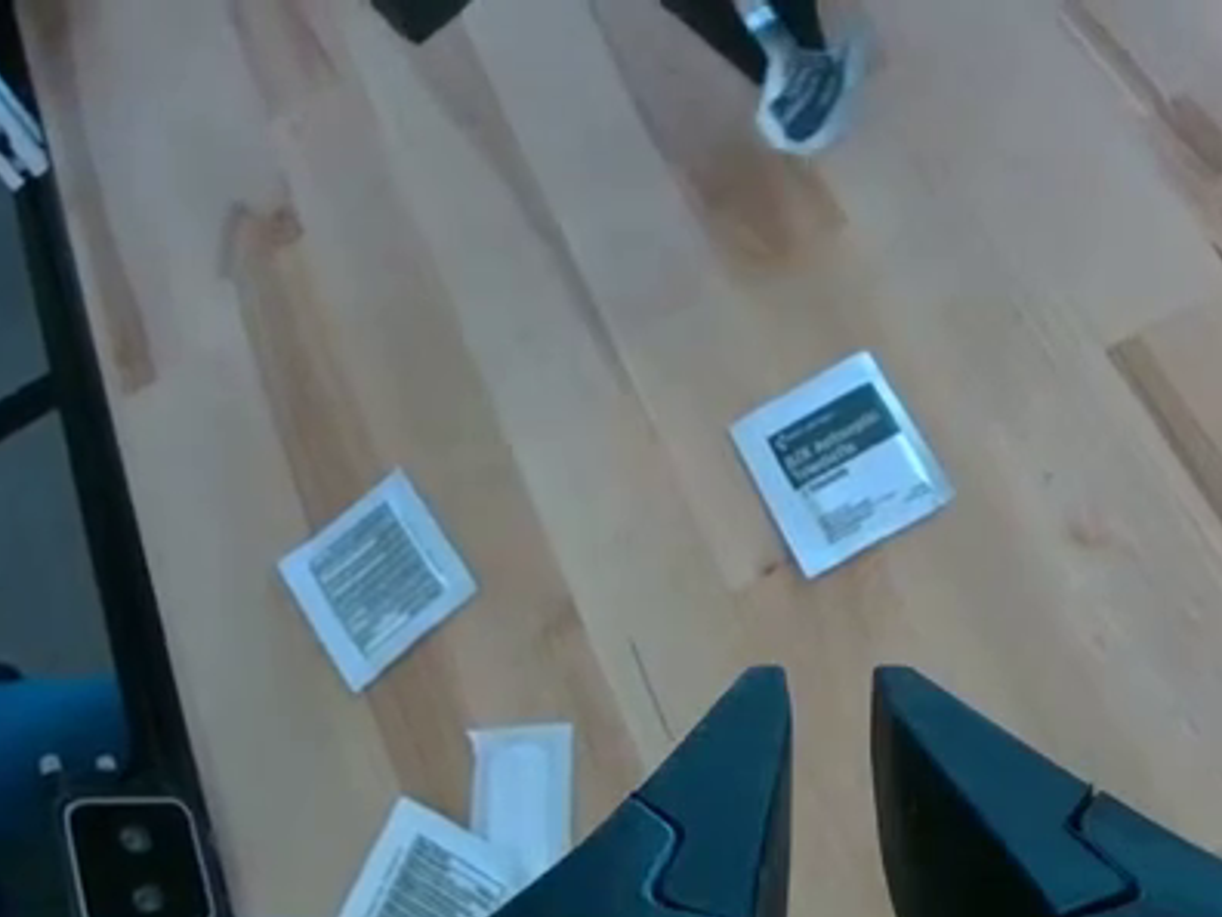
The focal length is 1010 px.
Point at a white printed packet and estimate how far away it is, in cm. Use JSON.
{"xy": [843, 467], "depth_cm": 30.3}
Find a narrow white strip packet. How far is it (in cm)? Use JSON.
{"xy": [378, 575], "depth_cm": 33.0}
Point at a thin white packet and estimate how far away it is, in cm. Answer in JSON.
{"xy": [433, 881], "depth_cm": 29.6}
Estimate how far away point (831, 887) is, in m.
0.27
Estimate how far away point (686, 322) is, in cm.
33.1
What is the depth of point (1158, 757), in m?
0.26
